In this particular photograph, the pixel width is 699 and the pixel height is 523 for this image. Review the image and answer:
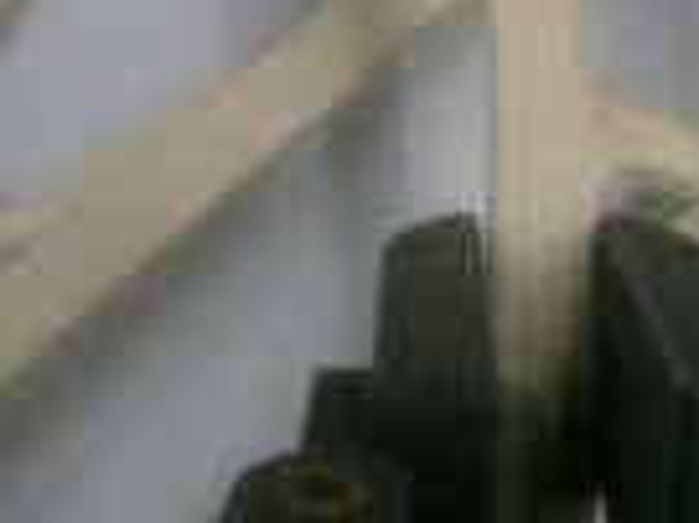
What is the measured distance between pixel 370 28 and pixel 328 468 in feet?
0.35

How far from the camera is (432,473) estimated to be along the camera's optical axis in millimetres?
73

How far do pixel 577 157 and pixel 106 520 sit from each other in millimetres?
96

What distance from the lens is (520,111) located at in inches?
3.67

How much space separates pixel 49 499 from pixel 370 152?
6.6cm

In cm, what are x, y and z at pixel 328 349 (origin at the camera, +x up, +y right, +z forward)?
(-1.2, -0.3, 16.1)

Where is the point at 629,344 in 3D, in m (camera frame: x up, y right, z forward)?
(-0.006, 0.021, 0.085)

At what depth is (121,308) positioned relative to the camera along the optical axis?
164mm

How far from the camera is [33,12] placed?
0.560ft

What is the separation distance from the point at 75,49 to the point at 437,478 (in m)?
0.12

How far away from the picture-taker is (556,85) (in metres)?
0.09

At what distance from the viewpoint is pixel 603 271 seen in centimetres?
9.3

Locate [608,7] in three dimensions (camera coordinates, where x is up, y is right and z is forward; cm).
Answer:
(3.8, 3.9, 16.5)

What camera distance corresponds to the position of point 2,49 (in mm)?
170

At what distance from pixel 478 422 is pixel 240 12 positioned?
11.0 cm

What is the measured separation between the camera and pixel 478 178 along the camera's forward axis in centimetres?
16.3

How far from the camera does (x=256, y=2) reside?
16.9 cm

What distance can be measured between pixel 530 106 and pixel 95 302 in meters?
0.09
